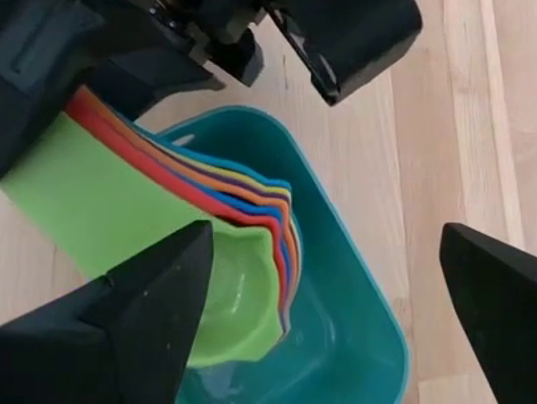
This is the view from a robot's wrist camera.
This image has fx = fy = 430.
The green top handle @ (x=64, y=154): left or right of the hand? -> For the green top handle @ (x=64, y=154), it's left.
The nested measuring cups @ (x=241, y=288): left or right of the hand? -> For the nested measuring cups @ (x=241, y=288), it's left.
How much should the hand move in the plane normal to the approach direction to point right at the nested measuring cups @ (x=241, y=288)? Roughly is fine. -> Move 3 cm left and 4 cm down.
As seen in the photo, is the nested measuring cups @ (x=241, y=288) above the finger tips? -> No.
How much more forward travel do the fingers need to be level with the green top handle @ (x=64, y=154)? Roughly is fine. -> 3 cm or so.
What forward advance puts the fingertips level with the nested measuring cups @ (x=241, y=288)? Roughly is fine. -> 3 cm.
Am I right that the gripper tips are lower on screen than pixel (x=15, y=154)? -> Yes.
